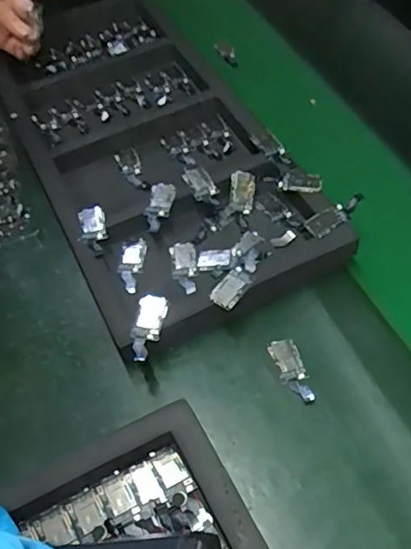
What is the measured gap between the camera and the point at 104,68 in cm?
66.4

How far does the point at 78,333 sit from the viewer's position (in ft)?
1.489

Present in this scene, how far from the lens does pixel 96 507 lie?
0.338 m

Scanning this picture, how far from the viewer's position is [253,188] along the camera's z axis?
1.669 feet

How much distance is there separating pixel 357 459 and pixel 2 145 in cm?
50.5

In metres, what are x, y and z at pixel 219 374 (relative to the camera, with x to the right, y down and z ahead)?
(0.012, 0.082, 0.410)

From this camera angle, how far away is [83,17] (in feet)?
2.407

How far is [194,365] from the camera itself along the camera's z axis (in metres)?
0.418

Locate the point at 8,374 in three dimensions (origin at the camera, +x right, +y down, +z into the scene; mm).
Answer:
(-165, 86, 436)

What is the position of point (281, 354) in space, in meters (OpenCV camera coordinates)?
(0.063, 0.066, 0.413)

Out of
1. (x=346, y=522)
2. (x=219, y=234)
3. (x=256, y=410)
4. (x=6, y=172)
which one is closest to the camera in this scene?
(x=346, y=522)

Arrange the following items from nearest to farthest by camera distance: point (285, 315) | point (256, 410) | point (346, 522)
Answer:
point (346, 522) < point (256, 410) < point (285, 315)

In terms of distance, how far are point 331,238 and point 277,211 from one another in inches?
2.84

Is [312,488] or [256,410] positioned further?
[256,410]

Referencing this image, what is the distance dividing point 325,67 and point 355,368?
4.270 feet

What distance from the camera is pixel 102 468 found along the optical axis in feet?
1.155

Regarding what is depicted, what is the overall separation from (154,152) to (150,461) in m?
0.331

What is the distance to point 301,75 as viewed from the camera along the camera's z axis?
3.076 ft

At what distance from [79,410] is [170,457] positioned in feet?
0.345

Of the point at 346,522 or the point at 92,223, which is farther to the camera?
the point at 92,223

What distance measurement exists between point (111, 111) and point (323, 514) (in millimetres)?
485

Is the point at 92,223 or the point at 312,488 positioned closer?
the point at 312,488

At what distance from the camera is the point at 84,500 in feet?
1.122
